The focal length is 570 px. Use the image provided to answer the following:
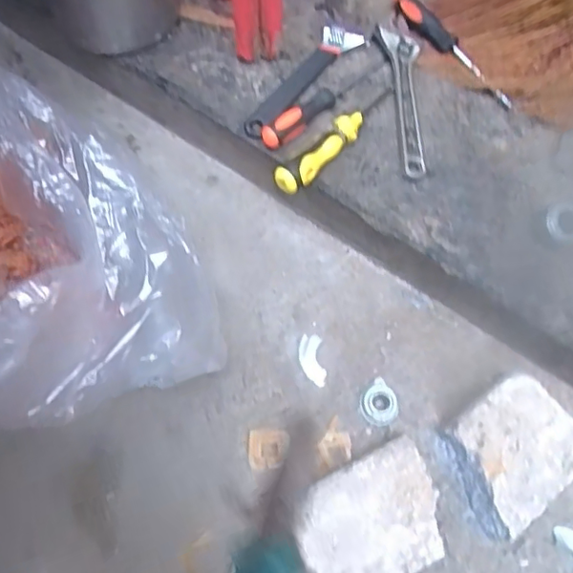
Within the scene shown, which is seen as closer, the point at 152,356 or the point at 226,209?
the point at 152,356

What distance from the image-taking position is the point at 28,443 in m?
0.578

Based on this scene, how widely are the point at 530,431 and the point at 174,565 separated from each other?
1.183 feet

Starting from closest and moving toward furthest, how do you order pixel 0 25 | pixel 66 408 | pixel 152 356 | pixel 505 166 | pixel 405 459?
1. pixel 66 408
2. pixel 152 356
3. pixel 405 459
4. pixel 505 166
5. pixel 0 25

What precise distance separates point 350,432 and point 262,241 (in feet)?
0.769

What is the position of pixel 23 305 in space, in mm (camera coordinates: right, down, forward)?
(-166, 12, 360)

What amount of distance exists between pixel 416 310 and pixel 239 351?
0.202 meters

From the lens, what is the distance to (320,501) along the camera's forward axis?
0.519 metres

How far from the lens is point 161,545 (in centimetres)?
54.1

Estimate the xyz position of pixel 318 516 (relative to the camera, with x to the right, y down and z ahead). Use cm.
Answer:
(2.9, 20.7, 51.3)

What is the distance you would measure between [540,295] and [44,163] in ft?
1.479

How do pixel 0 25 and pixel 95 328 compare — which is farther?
pixel 0 25

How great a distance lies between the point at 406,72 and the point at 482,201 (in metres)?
0.166

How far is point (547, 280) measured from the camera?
1.800 feet

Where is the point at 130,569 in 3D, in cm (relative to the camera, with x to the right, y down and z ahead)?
(-14.6, 26.5, 53.3)

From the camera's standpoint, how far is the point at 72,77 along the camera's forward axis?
0.706 metres

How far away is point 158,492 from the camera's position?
1.849 feet

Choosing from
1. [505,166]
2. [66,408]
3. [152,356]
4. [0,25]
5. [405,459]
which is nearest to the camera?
[66,408]

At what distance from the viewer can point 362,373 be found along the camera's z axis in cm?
60.8

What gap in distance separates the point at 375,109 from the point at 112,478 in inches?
18.48

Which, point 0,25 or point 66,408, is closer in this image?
point 66,408

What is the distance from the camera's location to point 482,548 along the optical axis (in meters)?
0.554

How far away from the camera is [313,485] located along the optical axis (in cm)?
52.4
